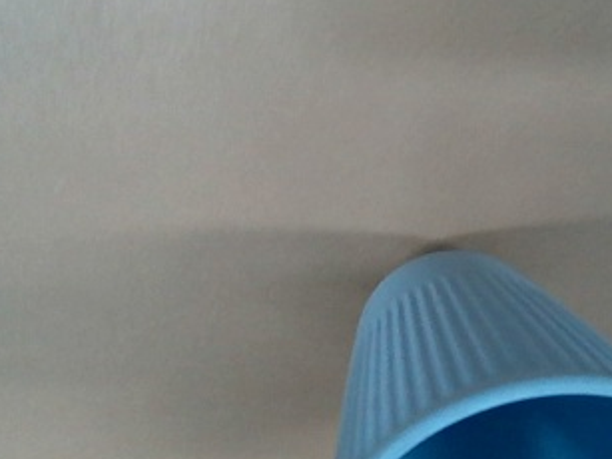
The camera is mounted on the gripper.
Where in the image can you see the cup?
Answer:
(511, 372)
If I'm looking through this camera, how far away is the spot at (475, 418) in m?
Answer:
0.241 m
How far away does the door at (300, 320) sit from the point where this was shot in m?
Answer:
No door in this image
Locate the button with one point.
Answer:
No button in this image
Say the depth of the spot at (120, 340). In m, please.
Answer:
0.264 m
